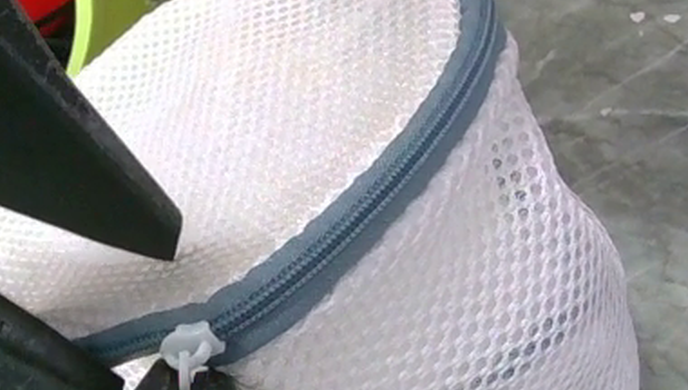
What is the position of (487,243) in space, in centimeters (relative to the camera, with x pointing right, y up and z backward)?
(2.6, -1.0, -15.3)

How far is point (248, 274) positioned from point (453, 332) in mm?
42

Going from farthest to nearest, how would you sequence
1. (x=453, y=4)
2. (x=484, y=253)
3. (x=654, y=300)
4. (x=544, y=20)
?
(x=544, y=20) → (x=654, y=300) → (x=453, y=4) → (x=484, y=253)

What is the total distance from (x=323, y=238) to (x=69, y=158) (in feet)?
0.157

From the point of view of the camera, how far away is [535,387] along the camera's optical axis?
0.547 ft

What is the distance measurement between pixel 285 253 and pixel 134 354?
0.101ft

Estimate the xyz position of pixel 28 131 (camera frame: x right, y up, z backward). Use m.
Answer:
(-0.056, 0.011, -0.134)

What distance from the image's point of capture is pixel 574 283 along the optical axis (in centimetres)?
16.6

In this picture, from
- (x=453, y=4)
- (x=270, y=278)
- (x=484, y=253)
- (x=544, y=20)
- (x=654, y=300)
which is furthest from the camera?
(x=544, y=20)

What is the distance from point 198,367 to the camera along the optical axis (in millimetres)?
126

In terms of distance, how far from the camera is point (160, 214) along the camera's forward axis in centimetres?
14.4

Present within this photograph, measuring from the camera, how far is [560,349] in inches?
6.63

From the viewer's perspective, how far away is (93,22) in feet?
1.013

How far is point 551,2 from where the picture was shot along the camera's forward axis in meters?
0.313

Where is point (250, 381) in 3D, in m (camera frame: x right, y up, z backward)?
(-0.016, -0.032, -0.131)

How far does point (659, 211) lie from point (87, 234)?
19.0 cm

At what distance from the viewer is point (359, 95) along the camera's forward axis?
162 mm

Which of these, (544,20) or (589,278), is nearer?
(589,278)

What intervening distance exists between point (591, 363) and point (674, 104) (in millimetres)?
129

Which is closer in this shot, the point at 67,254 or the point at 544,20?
the point at 67,254

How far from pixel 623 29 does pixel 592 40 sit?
0.033 feet

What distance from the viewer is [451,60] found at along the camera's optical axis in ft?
0.520

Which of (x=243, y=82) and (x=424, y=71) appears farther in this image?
(x=243, y=82)
